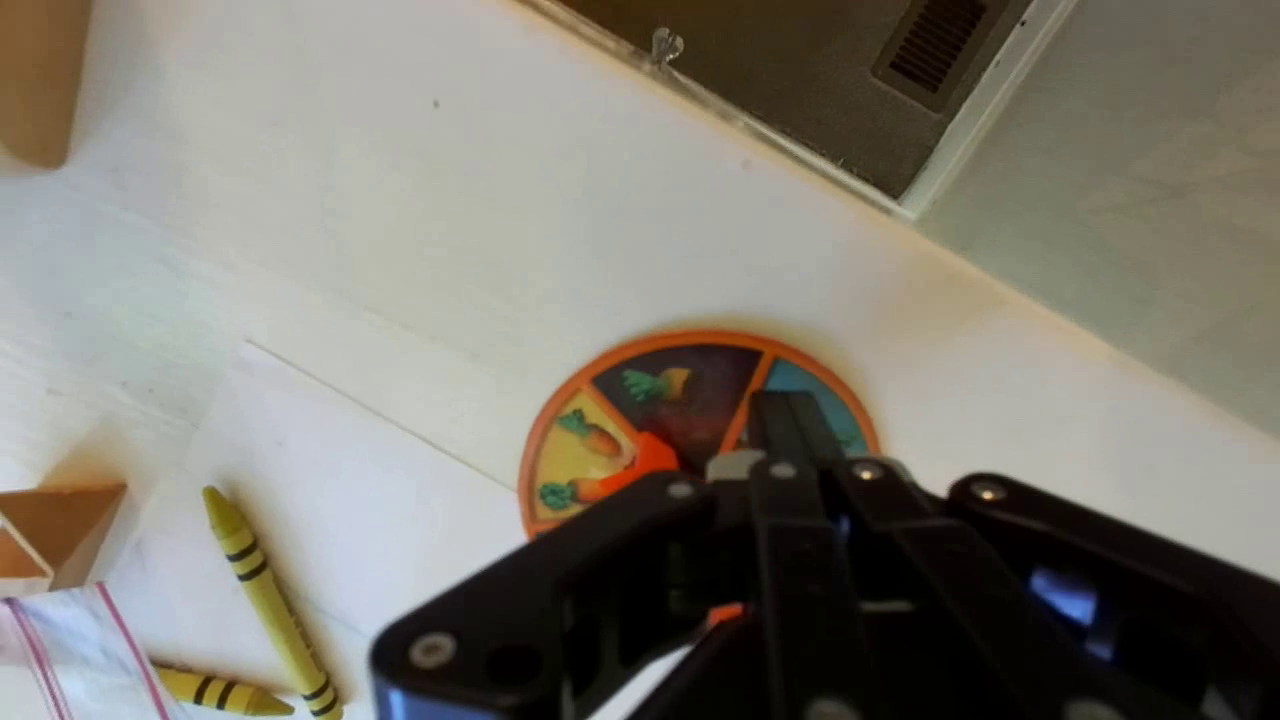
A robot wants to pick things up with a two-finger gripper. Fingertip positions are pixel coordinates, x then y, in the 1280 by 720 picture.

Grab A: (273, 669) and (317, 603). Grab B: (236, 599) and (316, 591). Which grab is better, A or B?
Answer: B

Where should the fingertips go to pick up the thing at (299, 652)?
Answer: [[219, 589], [319, 574]]

